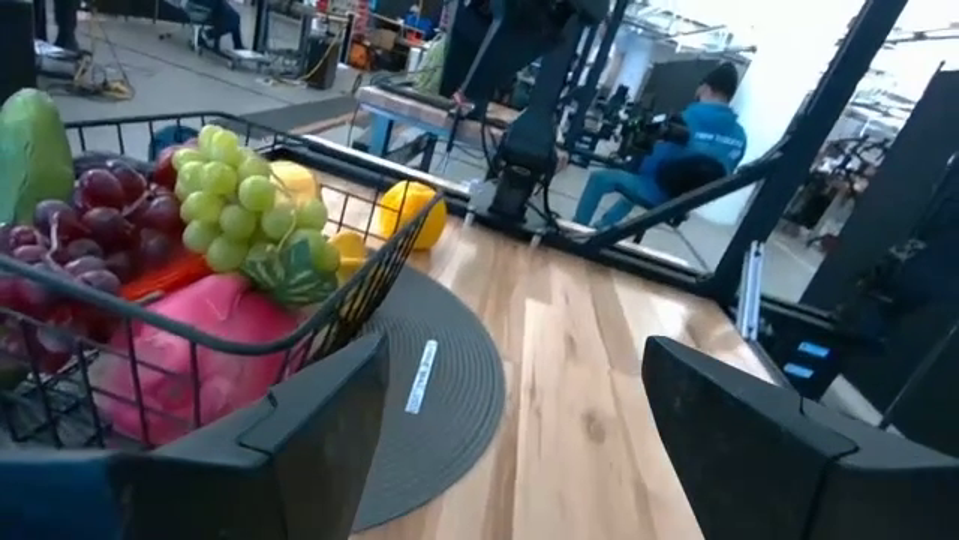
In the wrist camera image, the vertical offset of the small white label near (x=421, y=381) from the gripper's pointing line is 15.7cm down.
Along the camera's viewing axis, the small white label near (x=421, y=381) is 38.7cm out.
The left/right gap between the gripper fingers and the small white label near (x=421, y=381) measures 6.0cm to the left.
